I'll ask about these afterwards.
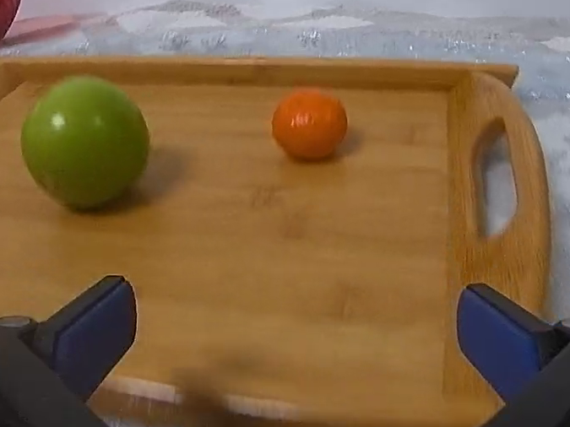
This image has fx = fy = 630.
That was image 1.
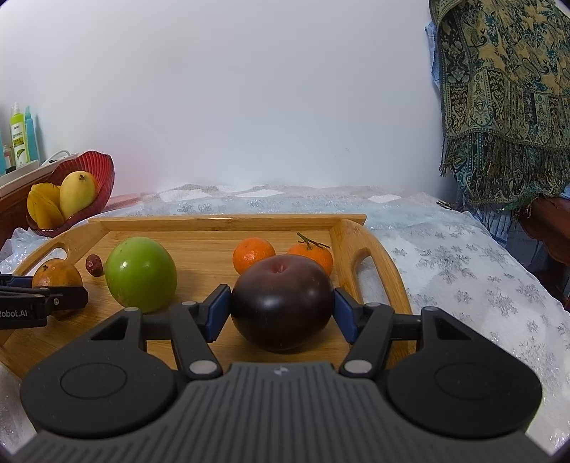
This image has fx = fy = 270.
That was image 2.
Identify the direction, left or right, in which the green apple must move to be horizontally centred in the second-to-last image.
right

